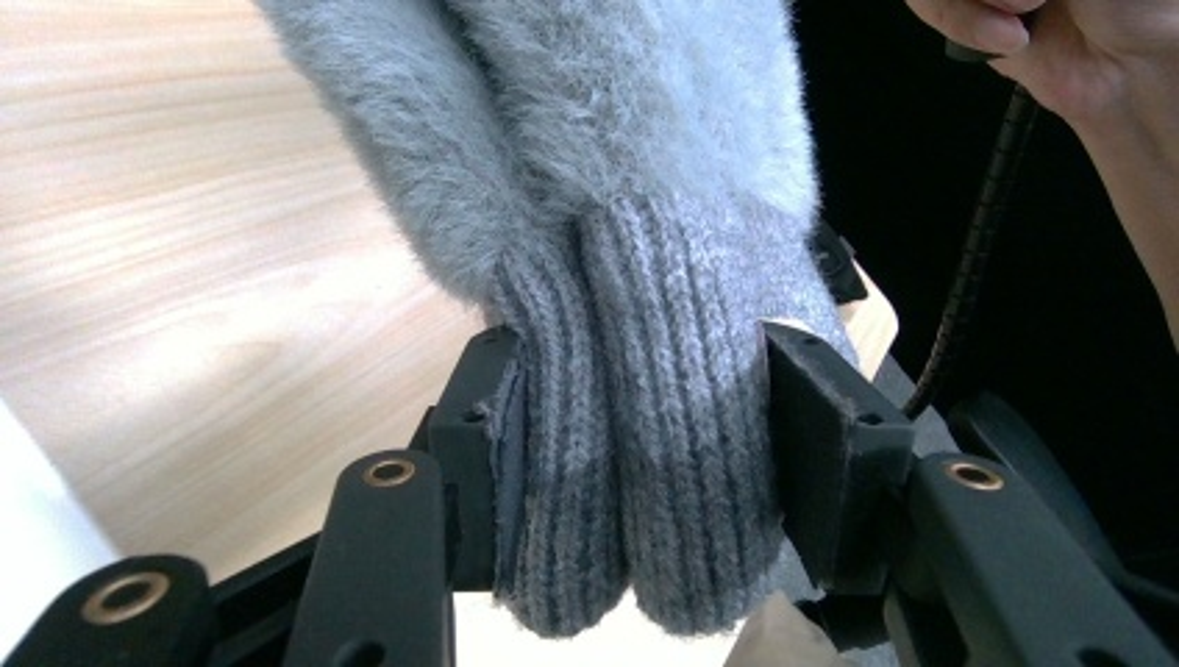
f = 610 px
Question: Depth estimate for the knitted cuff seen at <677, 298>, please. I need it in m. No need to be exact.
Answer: 0.09 m

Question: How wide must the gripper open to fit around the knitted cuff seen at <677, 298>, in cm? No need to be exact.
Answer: 2 cm

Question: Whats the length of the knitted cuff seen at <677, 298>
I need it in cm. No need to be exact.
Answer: 6 cm

